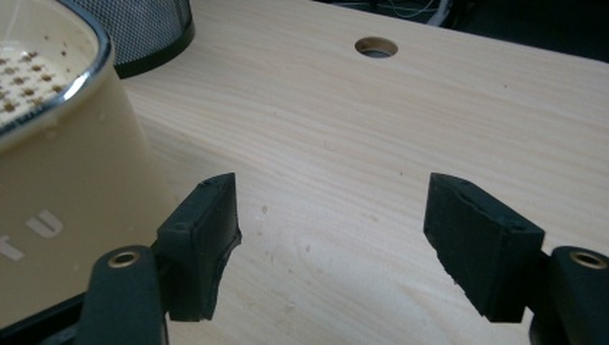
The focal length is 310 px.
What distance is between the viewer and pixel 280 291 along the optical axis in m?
0.18

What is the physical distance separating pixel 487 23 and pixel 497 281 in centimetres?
99.3

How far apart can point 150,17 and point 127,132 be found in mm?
244

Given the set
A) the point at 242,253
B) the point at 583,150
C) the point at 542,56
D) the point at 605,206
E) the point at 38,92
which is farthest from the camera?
the point at 542,56

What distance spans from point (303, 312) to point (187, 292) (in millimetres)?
119

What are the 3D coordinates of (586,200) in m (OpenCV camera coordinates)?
(0.200, 0.020, 0.220)

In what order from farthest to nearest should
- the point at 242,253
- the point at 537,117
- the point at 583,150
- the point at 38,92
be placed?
1. the point at 537,117
2. the point at 583,150
3. the point at 242,253
4. the point at 38,92

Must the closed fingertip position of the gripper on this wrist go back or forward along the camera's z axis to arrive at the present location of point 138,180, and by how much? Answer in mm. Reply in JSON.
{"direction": "forward", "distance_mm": 24}

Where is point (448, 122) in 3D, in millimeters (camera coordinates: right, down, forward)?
(127, -43, 274)

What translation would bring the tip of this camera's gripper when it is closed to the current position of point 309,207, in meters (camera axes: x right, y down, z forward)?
(-0.005, 0.018, 0.105)

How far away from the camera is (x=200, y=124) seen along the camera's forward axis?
0.28 metres

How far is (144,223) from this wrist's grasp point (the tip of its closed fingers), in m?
0.09

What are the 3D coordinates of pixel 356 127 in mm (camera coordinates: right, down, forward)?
(46, -39, 271)

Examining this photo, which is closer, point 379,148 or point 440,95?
point 379,148

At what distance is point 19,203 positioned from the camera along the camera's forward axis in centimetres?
9.1

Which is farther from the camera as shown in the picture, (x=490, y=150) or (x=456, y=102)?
(x=456, y=102)

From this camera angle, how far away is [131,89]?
31.0cm

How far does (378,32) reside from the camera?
0.38 meters

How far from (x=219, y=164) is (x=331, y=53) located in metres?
0.19

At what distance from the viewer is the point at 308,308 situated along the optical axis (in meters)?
0.17

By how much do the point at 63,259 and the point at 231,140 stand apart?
0.16 meters

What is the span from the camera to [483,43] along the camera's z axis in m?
0.36

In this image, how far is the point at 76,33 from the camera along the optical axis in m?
0.13

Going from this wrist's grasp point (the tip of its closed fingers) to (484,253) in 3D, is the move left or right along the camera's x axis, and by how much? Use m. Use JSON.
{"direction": "right", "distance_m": 0.033}

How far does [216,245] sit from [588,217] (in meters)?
0.25

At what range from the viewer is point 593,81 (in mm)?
312

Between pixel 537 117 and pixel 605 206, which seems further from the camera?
pixel 537 117
